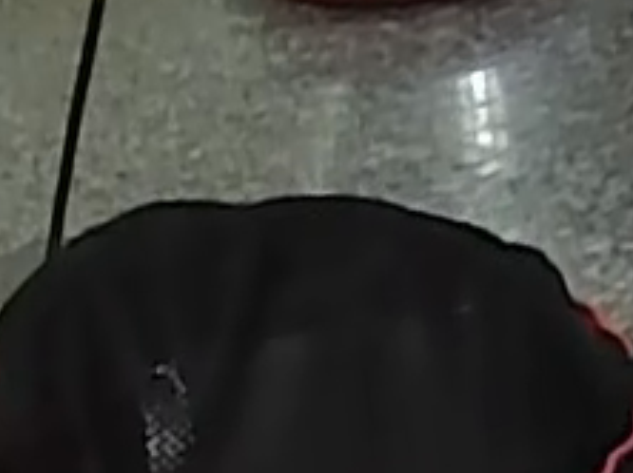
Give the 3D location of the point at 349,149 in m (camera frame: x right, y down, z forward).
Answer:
(0.019, -0.050, 0.964)

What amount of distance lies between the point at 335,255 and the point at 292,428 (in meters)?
0.07

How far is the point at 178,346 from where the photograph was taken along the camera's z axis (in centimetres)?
58.5

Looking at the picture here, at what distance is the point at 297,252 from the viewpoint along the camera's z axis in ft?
1.99

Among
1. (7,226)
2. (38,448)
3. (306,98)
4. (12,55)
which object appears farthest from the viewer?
(12,55)

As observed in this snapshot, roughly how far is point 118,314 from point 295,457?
8.1 centimetres

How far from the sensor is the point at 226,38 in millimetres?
1207

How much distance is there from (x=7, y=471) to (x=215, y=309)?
98mm

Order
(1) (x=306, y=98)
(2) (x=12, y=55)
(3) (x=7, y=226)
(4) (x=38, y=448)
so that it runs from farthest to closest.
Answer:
(2) (x=12, y=55) → (1) (x=306, y=98) → (3) (x=7, y=226) → (4) (x=38, y=448)

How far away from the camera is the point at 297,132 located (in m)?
1.01

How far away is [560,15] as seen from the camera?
1185 millimetres

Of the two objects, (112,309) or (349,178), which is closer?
(112,309)

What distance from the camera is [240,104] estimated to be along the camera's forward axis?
41.91 inches

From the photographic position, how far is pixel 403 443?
578 millimetres

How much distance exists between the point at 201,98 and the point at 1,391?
0.54m

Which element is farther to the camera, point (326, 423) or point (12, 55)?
point (12, 55)

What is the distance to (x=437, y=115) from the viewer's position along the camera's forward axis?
3.316 ft

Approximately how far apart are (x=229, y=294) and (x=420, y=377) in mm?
75

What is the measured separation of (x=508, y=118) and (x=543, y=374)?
410 millimetres

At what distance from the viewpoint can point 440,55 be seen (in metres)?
1.13

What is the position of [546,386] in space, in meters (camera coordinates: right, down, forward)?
(0.080, 0.053, 0.588)

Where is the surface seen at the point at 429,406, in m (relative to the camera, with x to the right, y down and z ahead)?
(0.040, 0.060, 0.587)
